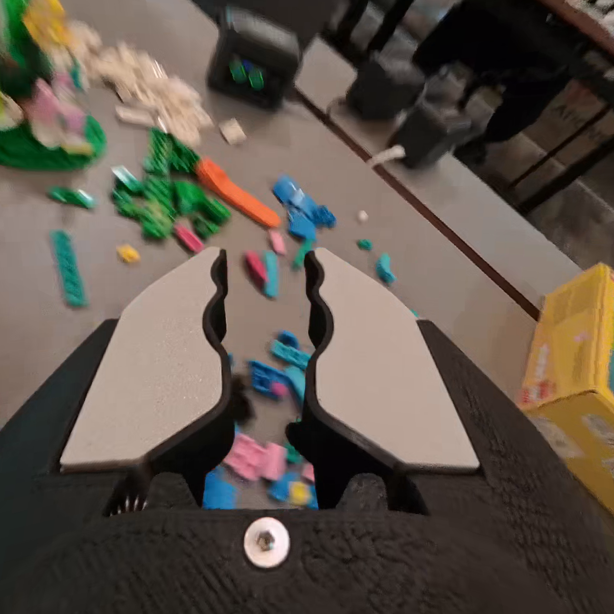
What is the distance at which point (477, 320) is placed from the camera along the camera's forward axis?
35.8cm

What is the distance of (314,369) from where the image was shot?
0.082 m

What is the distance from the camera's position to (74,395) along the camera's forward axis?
72mm

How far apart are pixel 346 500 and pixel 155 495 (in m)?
0.029

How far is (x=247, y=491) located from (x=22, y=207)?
0.196 m

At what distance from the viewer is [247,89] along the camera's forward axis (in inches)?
13.48

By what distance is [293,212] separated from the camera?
303 mm

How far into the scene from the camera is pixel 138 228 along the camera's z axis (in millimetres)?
230

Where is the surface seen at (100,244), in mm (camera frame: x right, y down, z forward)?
(-122, -37, 212)

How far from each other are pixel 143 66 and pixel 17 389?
0.916 feet

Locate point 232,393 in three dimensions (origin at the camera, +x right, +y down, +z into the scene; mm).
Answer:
(-41, 46, 206)

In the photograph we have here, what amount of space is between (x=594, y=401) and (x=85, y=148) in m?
0.366

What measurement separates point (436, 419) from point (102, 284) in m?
0.189

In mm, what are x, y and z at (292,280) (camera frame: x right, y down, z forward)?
(-11, -20, 273)

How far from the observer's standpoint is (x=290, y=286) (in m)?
0.269

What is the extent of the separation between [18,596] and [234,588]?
1.00 inches

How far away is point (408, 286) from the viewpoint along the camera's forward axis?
334mm

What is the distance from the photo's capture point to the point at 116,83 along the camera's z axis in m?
0.279
